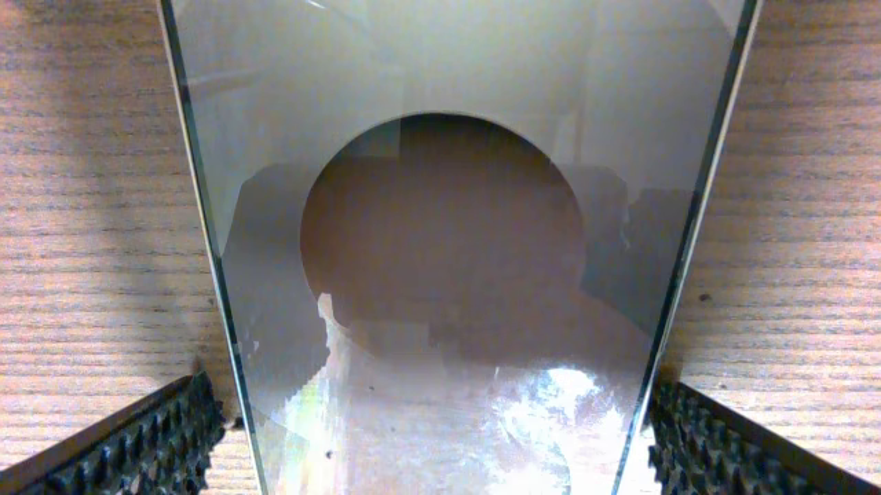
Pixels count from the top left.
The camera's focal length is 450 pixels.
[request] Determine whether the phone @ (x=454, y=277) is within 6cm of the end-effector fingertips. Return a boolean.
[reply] True
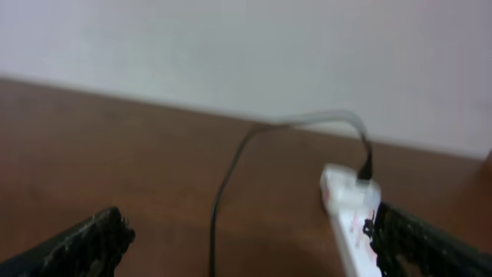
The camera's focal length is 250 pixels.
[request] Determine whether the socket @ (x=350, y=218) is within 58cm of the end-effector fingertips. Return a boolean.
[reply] True
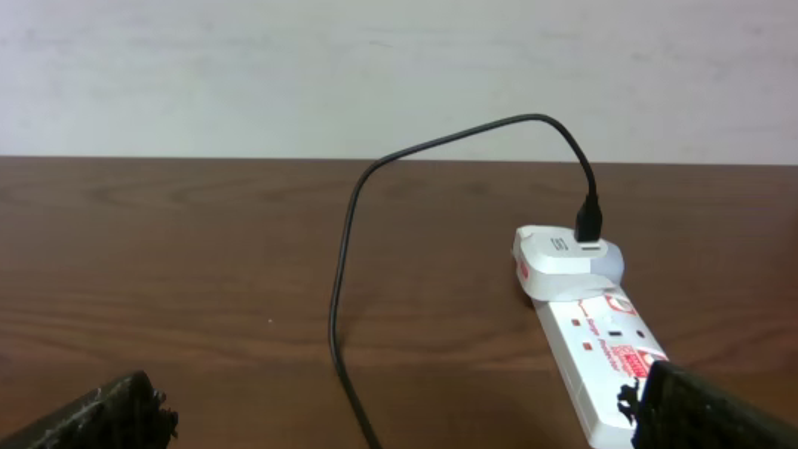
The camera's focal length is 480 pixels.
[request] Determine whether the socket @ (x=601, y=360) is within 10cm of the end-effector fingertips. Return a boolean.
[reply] False
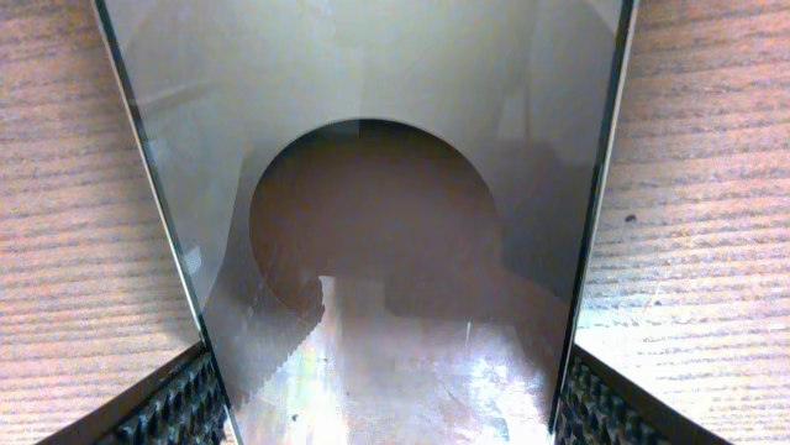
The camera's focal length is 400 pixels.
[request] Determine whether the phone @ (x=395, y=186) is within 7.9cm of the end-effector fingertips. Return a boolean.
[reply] True
